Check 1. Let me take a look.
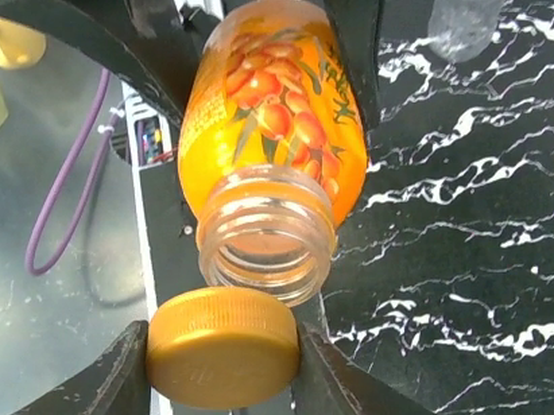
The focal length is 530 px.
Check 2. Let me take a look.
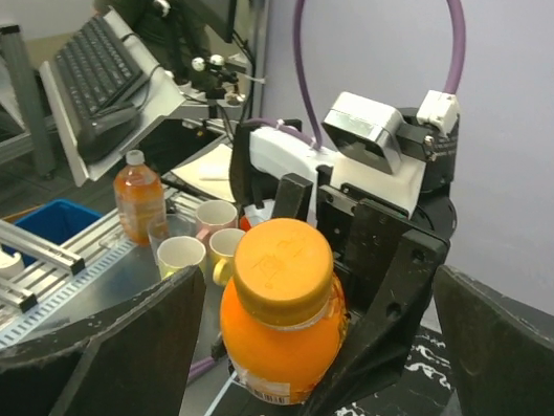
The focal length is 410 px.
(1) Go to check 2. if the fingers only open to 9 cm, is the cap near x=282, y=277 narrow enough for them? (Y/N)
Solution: Y
